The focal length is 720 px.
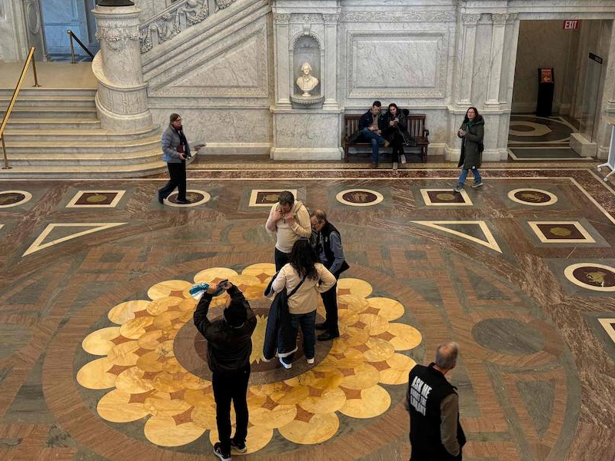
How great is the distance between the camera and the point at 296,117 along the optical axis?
1401 centimetres

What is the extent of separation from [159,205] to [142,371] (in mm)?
4686

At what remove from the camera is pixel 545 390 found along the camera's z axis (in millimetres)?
7347

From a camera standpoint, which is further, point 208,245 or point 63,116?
point 63,116

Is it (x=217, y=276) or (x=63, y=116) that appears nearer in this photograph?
(x=217, y=276)

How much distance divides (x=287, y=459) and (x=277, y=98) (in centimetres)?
879

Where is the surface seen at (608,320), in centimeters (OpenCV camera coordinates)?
(358, 107, 859)

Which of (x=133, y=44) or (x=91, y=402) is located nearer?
(x=91, y=402)

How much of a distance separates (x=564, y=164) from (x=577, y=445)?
340 inches

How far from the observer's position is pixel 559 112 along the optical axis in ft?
59.8

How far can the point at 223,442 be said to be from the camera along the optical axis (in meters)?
6.36

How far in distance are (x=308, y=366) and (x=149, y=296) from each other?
8.31 ft

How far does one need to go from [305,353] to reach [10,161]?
833 centimetres

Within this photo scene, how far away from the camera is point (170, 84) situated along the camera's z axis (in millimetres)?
14209

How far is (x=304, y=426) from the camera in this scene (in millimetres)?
6869

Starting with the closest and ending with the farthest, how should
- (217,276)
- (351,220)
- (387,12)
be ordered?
(217,276)
(351,220)
(387,12)

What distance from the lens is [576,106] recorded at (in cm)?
1740

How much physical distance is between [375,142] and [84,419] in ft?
26.6

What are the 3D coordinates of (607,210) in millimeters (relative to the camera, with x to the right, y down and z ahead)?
(4979, -342, 11828)

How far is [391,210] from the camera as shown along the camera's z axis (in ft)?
38.3

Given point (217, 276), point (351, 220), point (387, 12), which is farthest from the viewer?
point (387, 12)

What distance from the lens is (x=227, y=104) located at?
14.3 m

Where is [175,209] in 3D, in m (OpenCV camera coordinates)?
(-2.14, -0.35, 11.80)
